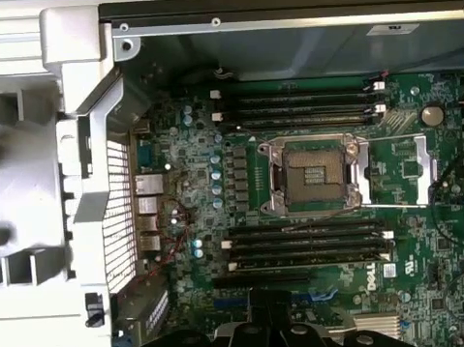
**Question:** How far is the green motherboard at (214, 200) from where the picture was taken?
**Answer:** 357 mm.

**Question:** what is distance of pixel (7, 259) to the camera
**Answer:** 332 mm.

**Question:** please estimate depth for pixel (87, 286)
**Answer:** 207 mm.

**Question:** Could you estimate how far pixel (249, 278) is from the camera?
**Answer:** 355 mm.

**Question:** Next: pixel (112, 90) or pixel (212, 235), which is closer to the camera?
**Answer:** Pixel (112, 90).

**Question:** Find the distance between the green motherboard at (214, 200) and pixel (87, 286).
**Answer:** 167 mm.

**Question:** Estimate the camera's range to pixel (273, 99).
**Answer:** 359 mm.

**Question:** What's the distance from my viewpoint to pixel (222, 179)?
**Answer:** 360 mm.

